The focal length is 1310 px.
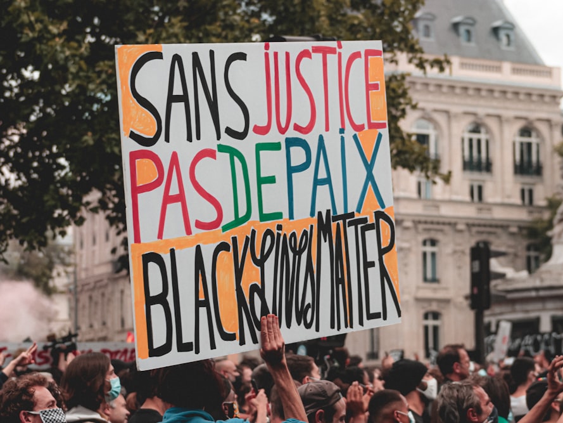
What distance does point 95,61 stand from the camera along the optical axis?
751 inches

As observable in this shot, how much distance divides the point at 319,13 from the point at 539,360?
6.23 meters

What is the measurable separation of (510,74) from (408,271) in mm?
11973

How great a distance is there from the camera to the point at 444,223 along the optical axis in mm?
60656

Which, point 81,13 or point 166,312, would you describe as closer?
point 166,312

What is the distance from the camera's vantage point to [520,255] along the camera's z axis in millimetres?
62061

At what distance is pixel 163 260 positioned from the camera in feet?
17.4

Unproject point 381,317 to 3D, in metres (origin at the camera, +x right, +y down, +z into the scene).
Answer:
(0.45, 0.48, 5.93)

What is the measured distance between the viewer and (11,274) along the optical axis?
45.6m

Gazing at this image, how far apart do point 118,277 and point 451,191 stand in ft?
66.2

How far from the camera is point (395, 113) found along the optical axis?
21.9 meters

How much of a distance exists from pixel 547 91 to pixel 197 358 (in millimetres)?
61049

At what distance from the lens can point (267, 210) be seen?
222 inches

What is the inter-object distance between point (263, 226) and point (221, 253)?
25 cm

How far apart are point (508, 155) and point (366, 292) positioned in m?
58.4

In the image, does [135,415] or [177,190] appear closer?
[177,190]

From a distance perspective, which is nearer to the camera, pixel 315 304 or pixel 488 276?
pixel 315 304

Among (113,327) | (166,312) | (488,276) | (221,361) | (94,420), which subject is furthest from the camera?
(113,327)

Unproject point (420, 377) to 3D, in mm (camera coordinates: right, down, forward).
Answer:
(919, 1095, 8695)

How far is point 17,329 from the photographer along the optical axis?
146 feet

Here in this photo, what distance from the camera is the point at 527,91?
63753 millimetres

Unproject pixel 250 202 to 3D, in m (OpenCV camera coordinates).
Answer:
(-0.13, -0.04, 5.60)

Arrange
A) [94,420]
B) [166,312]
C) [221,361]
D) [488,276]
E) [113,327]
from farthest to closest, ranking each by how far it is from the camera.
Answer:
[113,327] → [488,276] → [221,361] → [94,420] → [166,312]
